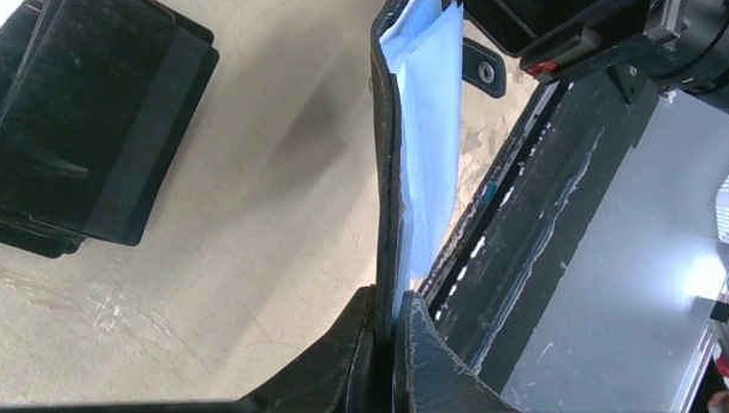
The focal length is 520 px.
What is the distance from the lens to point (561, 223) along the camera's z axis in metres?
0.42

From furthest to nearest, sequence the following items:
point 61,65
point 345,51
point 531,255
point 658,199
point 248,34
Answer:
point 658,199, point 531,255, point 345,51, point 248,34, point 61,65

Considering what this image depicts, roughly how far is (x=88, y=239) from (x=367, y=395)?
17.7cm

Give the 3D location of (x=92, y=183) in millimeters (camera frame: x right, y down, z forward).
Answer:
(-99, -8, 199)

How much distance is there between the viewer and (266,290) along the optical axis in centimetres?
27.8

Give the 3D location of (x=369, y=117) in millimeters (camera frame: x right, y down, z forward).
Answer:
(4, -51, 299)

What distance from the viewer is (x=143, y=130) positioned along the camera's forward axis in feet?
0.68

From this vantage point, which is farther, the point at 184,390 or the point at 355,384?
the point at 184,390

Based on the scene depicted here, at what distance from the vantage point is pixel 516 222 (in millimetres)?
392

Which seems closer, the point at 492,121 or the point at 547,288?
the point at 492,121

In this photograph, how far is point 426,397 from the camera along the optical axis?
74 mm

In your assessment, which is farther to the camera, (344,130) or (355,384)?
(344,130)

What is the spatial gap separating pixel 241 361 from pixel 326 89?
150 mm

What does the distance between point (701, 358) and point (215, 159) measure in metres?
0.77

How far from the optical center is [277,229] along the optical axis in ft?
0.91

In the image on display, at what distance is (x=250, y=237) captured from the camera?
0.27 meters

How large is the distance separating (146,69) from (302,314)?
0.15 m

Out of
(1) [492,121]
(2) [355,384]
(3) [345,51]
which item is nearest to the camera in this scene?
(2) [355,384]

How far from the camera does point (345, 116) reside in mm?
290

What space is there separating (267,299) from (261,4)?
0.15m

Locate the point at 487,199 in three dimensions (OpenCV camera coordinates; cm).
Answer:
(9.2, -0.5, 37.5)

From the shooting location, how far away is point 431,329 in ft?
0.36

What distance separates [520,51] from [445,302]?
181mm
